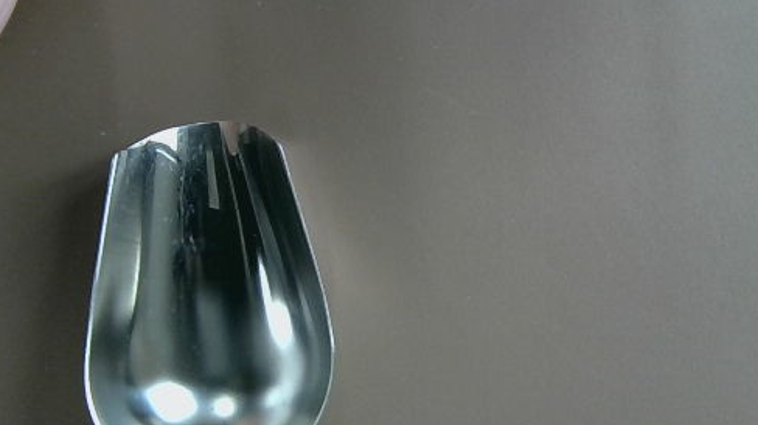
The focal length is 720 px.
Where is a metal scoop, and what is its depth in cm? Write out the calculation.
Pixel: (208, 335)
Edges: (88, 326), (332, 350)
Span in pixels = √((332 − 88)² + (350 − 326)²) = 245 px
Physical span ≈ 10.0 cm
Distance from the camera = focal length × physical span ÷ span in pixels = 720 × 10.0 ÷ 245 = 29.4 cm
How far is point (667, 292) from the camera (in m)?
0.33
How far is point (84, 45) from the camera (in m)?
0.31
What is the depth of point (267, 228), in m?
0.31
